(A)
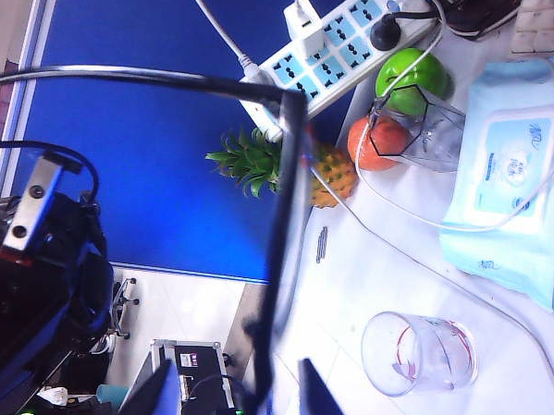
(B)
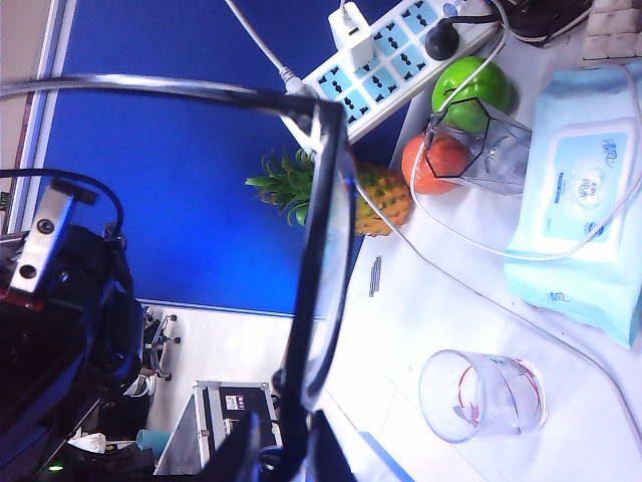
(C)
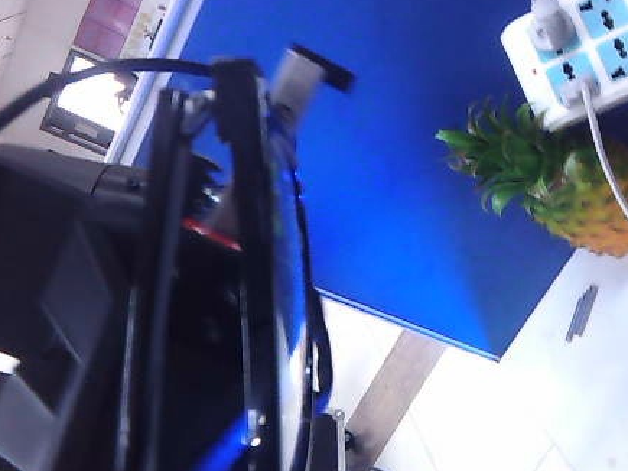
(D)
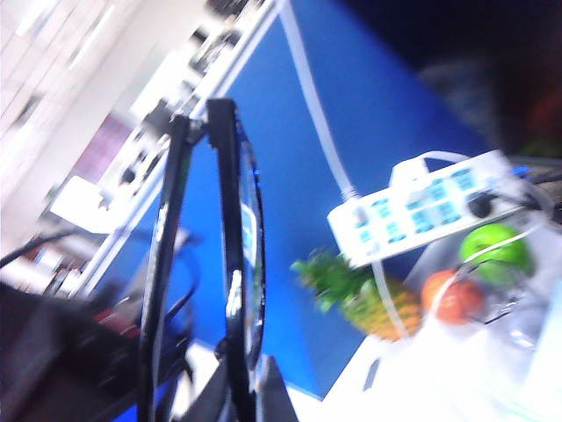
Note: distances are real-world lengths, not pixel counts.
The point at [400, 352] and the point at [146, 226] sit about 17.4 in from each other.
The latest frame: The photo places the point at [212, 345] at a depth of 24.9 in.
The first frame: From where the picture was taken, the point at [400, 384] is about 17.3 in away.
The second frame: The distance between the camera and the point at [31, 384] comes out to 6.9 in.
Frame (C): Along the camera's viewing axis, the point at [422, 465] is 87.3 in out.
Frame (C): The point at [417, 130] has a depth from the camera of 23.7 in.
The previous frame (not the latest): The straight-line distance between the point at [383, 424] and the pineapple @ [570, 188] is 84.9 in.
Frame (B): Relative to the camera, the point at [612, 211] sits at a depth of 14.1 in.
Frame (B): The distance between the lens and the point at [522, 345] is 17.9 in.
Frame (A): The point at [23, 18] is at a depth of 180.2 in.
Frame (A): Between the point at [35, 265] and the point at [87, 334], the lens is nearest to the point at [35, 265].
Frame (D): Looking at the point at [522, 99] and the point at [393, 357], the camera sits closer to the point at [522, 99].
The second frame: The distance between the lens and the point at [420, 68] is 21.9 in.
